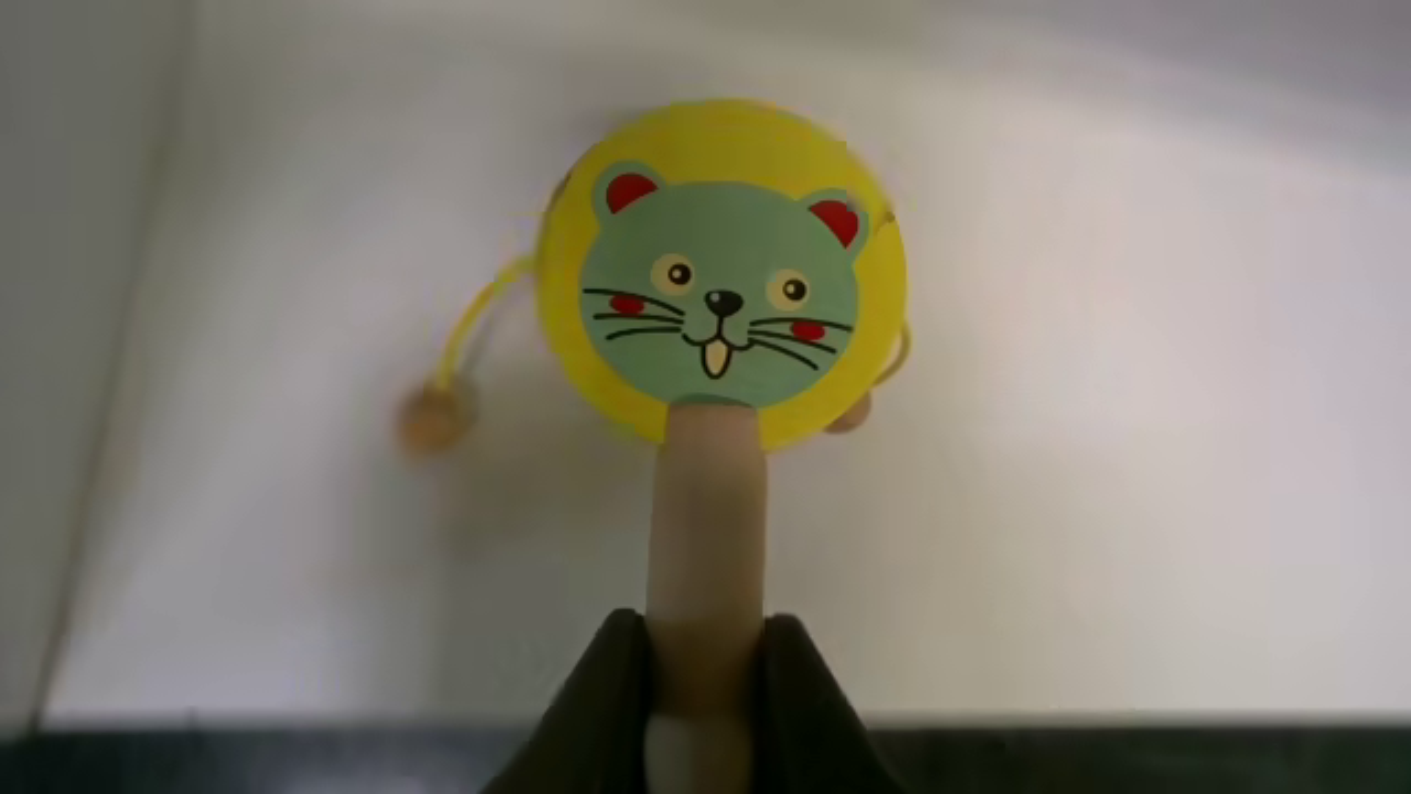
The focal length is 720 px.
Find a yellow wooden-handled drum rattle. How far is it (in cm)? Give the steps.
Position in the image: (717, 263)
Edges: (653, 111), (655, 440)
Size in the image = sqrt((655 - 653)^2 + (440 - 111)^2) = 329 px
Physical size ≈ 4.2 cm
Depth = focal length * physical size / size in the image = 720 * 4.2 / 329 = 9.2 cm
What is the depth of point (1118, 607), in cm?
16.4
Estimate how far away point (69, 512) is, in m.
0.113
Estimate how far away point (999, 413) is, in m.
0.166
